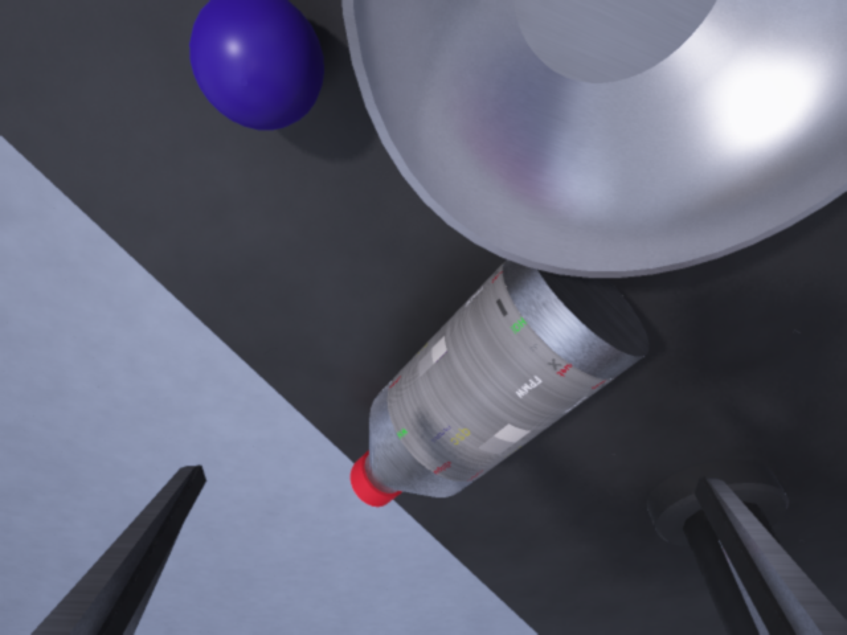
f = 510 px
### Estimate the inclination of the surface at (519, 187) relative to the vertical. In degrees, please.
41°

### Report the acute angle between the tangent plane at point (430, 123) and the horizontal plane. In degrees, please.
53°

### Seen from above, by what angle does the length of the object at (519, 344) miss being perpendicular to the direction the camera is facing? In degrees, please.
55°

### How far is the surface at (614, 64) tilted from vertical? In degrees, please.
90°

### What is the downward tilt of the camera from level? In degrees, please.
49°

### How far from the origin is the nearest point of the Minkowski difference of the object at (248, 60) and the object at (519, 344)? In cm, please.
9 centimetres

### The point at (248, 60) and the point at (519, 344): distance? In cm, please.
13 centimetres

